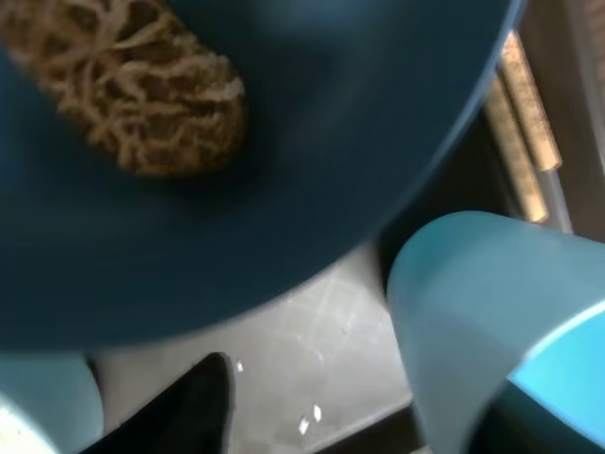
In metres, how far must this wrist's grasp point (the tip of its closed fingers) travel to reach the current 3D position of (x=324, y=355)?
0.064

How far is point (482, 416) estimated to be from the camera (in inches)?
2.80

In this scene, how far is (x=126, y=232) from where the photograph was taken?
0.123m

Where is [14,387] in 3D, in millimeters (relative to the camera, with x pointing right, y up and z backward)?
(-72, -40, -109)

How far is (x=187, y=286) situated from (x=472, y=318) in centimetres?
6.9

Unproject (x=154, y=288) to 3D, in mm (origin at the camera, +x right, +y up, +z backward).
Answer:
(-37, -16, -108)

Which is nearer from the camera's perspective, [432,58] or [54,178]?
[432,58]

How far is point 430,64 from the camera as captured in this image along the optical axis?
9.7 cm

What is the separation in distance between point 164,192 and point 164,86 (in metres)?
0.036

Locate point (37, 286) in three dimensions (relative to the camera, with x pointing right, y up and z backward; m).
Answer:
(-0.066, -0.015, -0.108)

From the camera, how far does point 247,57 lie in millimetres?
123

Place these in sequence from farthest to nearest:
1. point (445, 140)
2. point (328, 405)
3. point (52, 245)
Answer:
point (328, 405) → point (52, 245) → point (445, 140)

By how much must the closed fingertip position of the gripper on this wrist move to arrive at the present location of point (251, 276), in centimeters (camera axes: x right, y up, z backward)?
(-2.1, 2.1, -0.9)

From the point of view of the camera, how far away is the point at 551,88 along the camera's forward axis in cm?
13.1

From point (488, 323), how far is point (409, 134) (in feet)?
0.157

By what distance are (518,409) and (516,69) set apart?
0.358 feet

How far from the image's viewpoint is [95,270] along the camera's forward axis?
0.114 metres

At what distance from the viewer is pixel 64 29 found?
0.316 ft

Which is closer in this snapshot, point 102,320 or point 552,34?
point 102,320

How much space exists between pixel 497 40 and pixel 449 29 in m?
0.014

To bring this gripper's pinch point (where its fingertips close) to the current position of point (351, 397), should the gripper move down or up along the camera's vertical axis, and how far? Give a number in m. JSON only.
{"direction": "down", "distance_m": 0.035}

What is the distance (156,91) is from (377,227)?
0.205 ft

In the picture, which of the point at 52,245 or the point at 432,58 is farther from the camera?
the point at 52,245

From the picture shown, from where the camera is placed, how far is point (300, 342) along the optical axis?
0.155 m

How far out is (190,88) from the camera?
104 millimetres

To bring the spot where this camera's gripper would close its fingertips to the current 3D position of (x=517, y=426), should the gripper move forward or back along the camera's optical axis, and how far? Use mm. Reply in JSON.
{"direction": "back", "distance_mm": 35}

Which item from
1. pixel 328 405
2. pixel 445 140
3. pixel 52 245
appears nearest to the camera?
pixel 445 140
